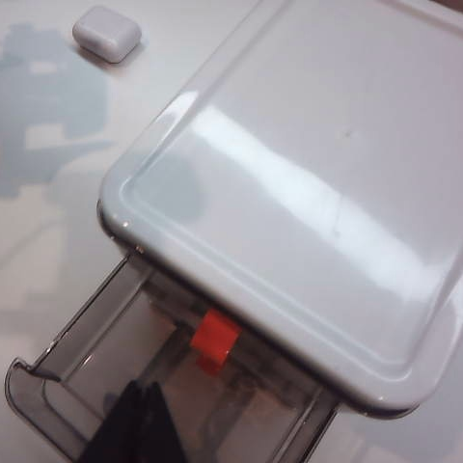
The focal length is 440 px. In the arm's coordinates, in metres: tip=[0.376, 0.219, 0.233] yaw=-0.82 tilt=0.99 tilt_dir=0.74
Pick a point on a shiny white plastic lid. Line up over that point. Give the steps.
Shiny white plastic lid: pixel (310, 183)
Going straight down, the gripper lands at: (156, 412)
Error right in the image ≈ 0.056 m
Error up in the image ≈ 0.083 m
Image right, in the arm's axes = (cos(yaw), sin(yaw)) = (cos(-0.82), sin(-0.82)) = (0.682, -0.731)
Image up, in the arm's axes = (-sin(yaw), cos(yaw)) = (0.731, 0.682)
Move = error right * image right + error up * image up = 0.056 * (0.682, -0.731) + 0.083 * (0.731, 0.682) = (0.099, 0.016) m
Goal = tip + move = (0.376, 0.219) + (0.099, 0.016) = (0.475, 0.235) m
Distance to move = sqrt(0.099^2 + 0.016^2) = 0.100 m
Lined up before the move (within 0.02 m)? 0.100 >= 0.02, so no
